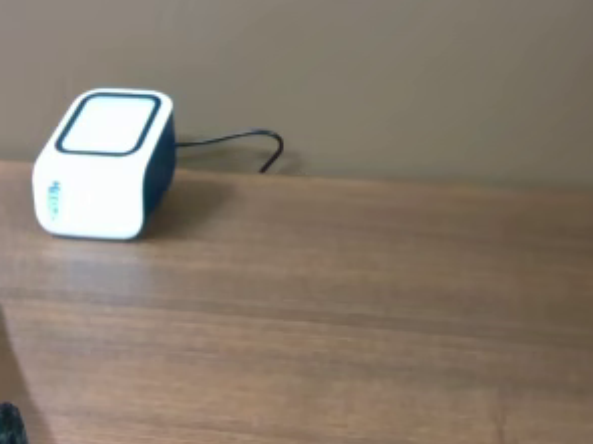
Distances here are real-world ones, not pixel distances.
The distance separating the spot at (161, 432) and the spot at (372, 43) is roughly 38.1 cm.
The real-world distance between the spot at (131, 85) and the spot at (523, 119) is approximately 37.2 cm.
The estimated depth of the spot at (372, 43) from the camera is 57.8 cm.
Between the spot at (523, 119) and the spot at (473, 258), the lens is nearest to the spot at (473, 258).
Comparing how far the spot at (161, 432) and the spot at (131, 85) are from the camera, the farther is the spot at (131, 85).
